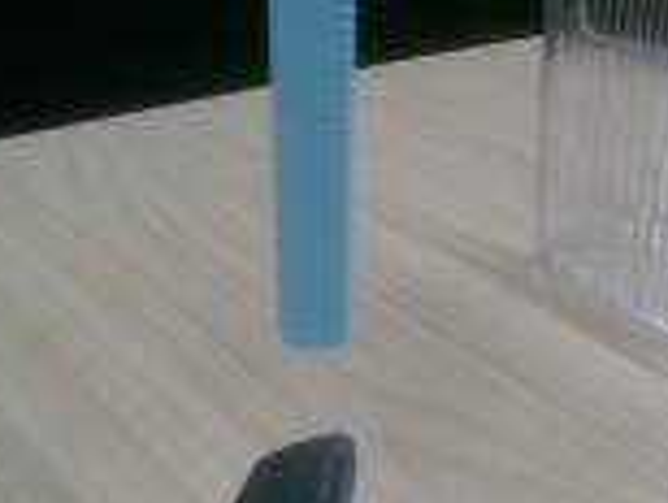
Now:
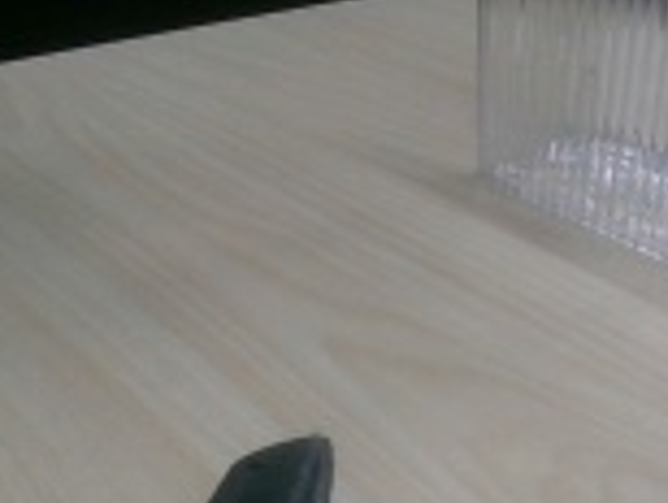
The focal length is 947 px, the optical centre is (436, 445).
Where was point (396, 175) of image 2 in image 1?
[453, 252]
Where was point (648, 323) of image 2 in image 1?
out of view
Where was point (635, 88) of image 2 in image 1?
out of view
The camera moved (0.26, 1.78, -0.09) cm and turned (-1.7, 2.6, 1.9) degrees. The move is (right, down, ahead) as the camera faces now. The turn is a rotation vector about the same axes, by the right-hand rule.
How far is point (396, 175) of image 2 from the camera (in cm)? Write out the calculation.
Match in image 1: (453, 252)
Lens distortion: small
With the camera's turn undone = (453, 252) rotated by (1.7, -2.6, -1.9) degrees = (403, 223)
Shift in y = 223 - 175 = 48 px
Pixels from centre = 223 - 445 = -222 px
Depth = (focal length * move down - pixels from centre * move ahead) / shift = (947 * 1.78 - (-222) * (-0.09)) / 48 = (1685.66 - 19.98) / 48 = 1665.68 / 48 = 34.7 cm
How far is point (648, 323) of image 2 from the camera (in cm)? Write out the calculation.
Match in image 1: out of view, so can't triangulate
Estimated depth ≈ 27.4 cm
